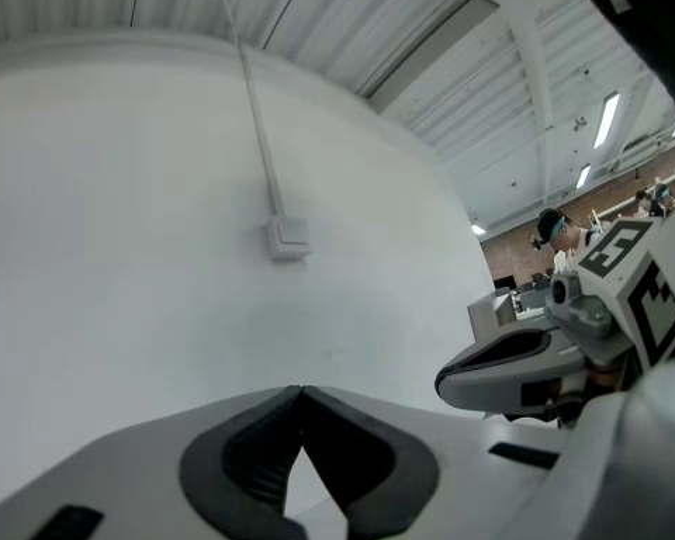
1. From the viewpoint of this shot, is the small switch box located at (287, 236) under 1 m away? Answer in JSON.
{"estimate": true}
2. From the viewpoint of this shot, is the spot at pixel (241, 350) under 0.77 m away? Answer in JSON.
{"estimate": true}
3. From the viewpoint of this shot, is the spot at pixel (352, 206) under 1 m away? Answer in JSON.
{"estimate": true}
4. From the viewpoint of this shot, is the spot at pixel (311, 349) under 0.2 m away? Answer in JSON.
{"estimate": false}
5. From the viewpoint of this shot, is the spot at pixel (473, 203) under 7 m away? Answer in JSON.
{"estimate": true}
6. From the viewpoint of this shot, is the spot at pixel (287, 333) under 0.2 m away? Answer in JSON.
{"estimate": false}
